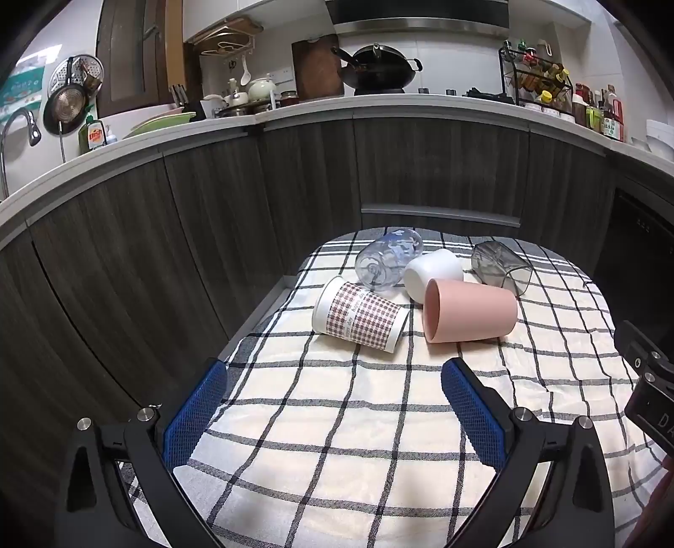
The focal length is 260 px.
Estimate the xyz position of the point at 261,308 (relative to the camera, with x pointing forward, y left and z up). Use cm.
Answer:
(106.3, 30.7, -9.6)

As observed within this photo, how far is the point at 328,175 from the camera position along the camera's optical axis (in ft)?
2.865

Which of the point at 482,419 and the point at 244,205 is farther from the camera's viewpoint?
the point at 244,205

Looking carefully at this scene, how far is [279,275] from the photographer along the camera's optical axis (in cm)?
118.1

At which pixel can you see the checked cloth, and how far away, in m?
[379, 422], 0.213 m

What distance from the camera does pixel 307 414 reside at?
0.228 m

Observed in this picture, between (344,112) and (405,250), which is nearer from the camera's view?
(405,250)

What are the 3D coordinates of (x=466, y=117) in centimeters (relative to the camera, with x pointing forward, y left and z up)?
(59.9, -40.8, 52.1)

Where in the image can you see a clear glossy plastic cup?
(386,261)

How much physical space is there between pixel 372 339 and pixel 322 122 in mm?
791

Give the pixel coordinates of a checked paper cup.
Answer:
(360, 316)

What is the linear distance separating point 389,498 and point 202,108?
1.572m

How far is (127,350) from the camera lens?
472mm

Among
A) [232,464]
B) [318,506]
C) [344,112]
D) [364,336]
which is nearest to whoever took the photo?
[318,506]

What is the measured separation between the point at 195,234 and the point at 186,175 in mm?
177

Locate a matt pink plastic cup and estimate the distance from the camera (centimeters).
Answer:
[470,310], 24.7 centimeters

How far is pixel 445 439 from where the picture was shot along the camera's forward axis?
187 millimetres

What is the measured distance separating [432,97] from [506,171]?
0.334 metres

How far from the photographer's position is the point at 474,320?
0.247 metres

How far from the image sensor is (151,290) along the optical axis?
1.778 feet

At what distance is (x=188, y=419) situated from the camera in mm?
68
